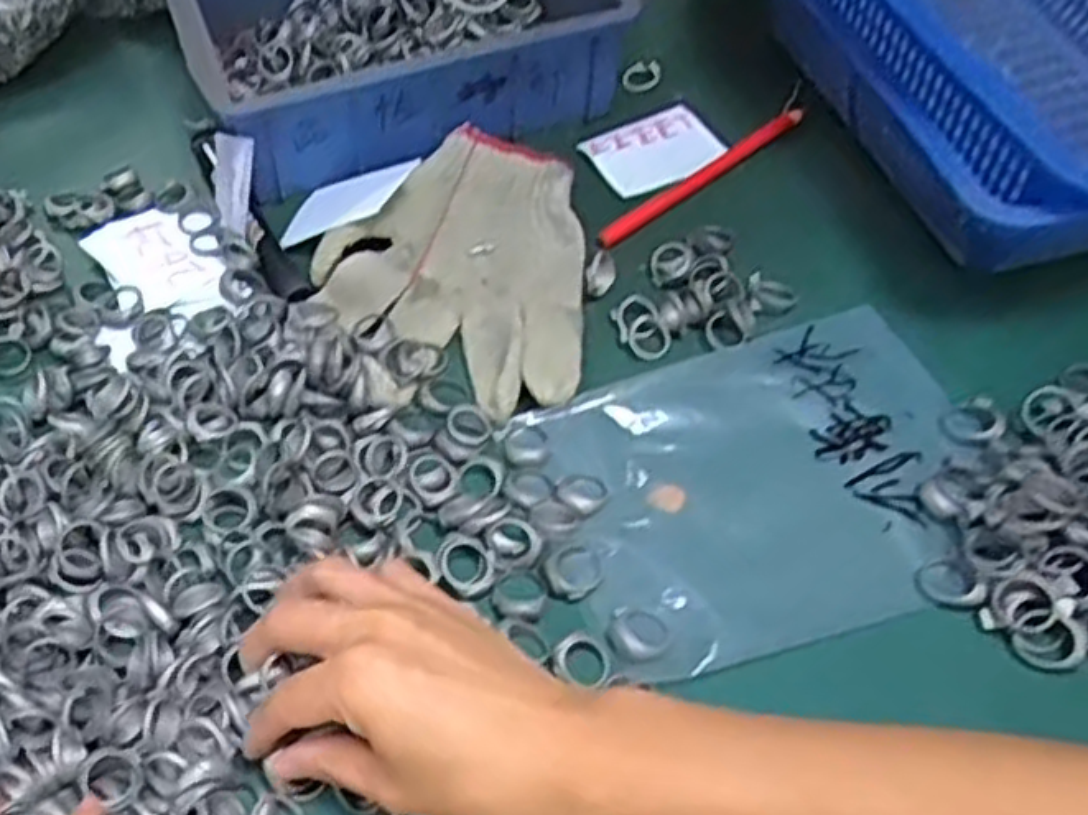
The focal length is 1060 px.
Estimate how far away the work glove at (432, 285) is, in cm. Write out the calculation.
Endpoints: (480, 130), (480, 408)
True size: about 14.3 cm
Size in pixels = 408 - 130 = 278 px
Distance = focal length * true size / size in pixels = 1060 * 14.3 / 278 = 54.5 cm
